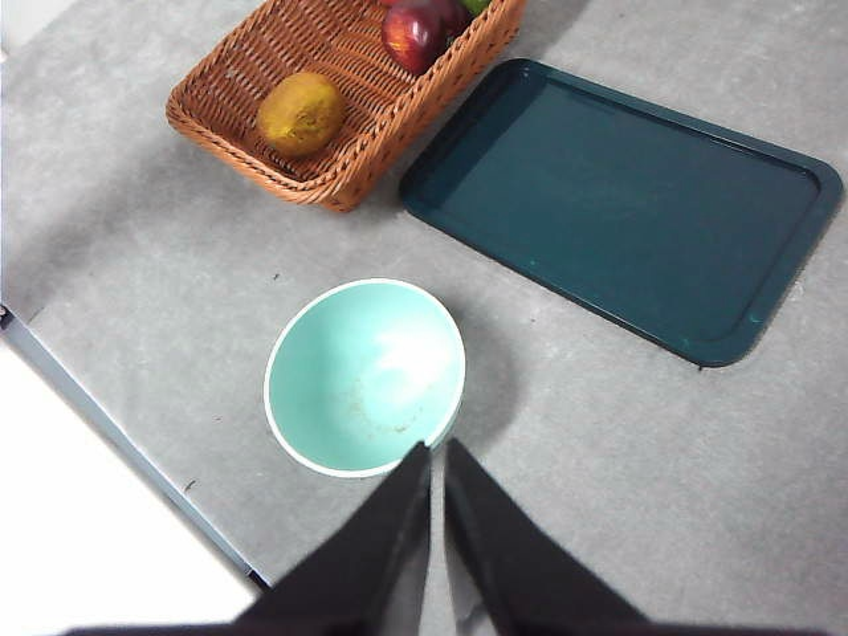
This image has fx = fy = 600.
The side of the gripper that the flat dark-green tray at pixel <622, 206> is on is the right.
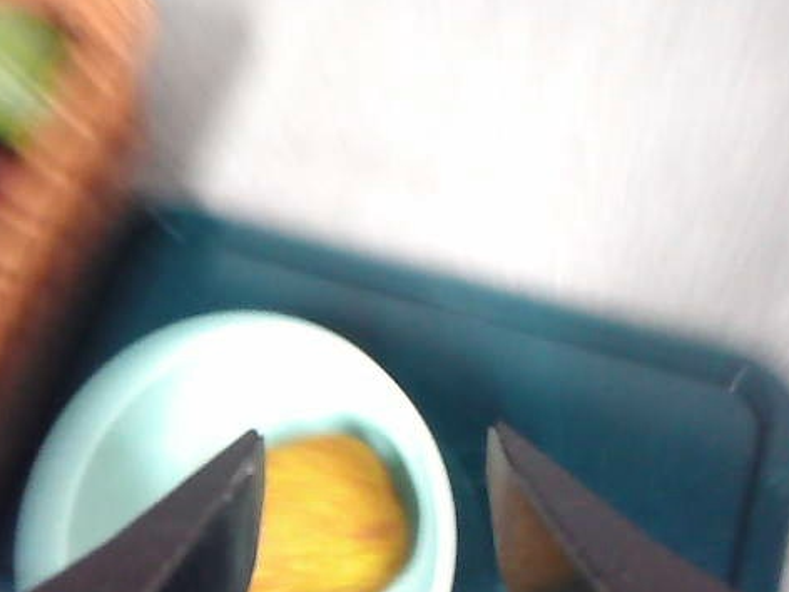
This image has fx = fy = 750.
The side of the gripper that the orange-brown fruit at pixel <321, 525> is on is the left.
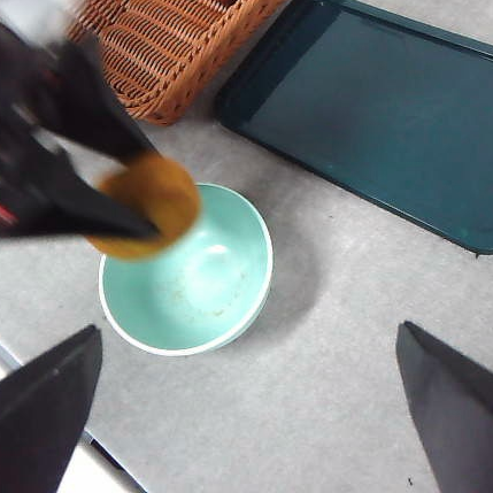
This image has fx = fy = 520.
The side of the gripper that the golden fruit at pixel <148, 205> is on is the left.
